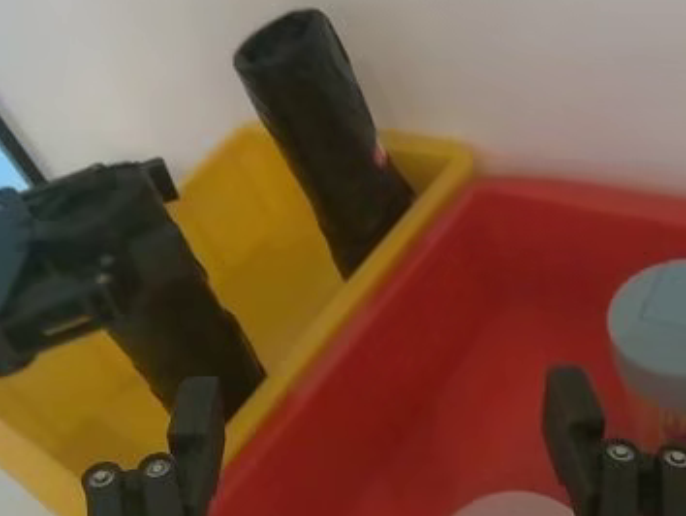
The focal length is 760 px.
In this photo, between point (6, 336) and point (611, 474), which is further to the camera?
point (6, 336)

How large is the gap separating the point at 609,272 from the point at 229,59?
0.271m

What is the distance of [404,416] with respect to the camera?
1.139 ft

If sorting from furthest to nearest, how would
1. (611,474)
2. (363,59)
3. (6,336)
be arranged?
1. (363,59)
2. (6,336)
3. (611,474)

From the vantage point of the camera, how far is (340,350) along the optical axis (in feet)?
1.030

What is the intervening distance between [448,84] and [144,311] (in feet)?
0.596

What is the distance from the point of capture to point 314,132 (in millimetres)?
330

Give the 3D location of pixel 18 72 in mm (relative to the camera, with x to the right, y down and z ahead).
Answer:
(-309, -177, 726)

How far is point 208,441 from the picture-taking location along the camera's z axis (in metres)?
0.156

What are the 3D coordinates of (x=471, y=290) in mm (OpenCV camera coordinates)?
(62, 15, 369)

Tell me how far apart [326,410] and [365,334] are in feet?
0.115

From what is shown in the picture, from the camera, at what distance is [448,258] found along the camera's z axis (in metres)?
0.352

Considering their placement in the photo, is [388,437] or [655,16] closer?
[655,16]

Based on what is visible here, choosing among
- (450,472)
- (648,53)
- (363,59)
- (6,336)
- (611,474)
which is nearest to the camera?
(611,474)

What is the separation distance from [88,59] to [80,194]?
0.367 m

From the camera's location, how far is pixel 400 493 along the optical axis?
1.099 ft

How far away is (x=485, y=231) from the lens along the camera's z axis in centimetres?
36.5

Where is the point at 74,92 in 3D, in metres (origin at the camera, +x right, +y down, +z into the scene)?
(-0.234, -0.145, 0.666)

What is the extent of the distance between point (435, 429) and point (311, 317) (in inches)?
4.65

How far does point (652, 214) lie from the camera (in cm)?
30.2

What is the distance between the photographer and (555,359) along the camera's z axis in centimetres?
35.2

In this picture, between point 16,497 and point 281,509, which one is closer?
point 281,509

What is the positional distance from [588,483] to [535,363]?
0.700 ft
